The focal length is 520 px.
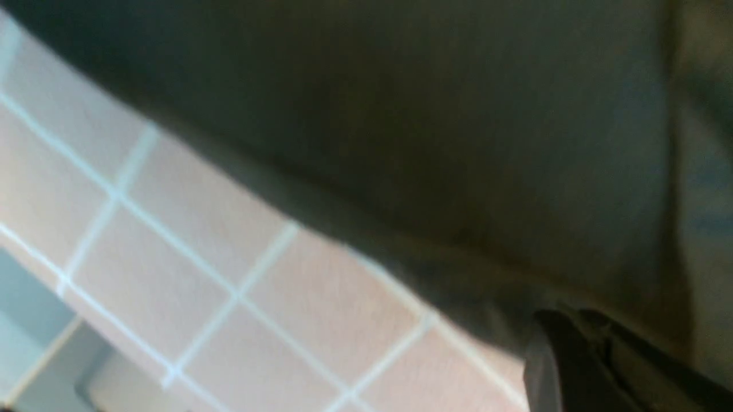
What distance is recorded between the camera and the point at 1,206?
17.1 centimetres

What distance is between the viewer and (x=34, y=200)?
6.58 inches

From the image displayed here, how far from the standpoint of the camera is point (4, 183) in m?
0.168

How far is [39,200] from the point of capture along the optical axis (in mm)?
166
